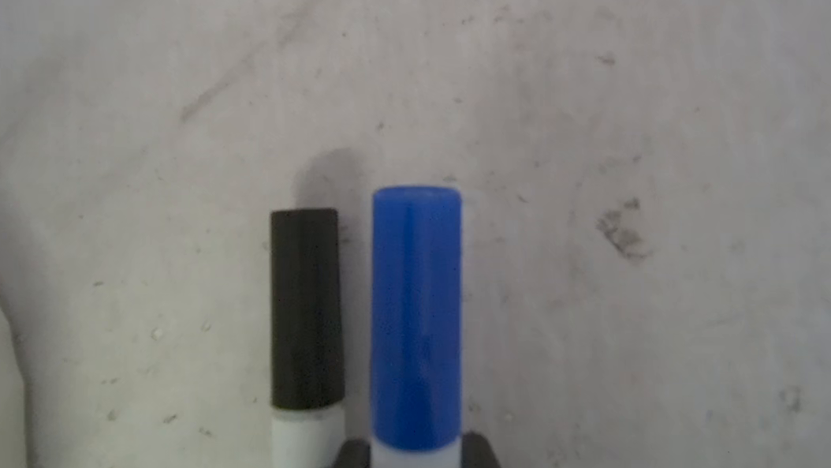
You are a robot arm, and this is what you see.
Q1. Would the gripper's fingertips need to travel 1 cm or less in a straight line to reach the black-capped pen at x=307, y=309?
A1. Nope.

Q2. Straight-line distance from the fingertips of the gripper to the blue-capped pen at x=415, y=316: greater than 8 cm?
A2. Nope.

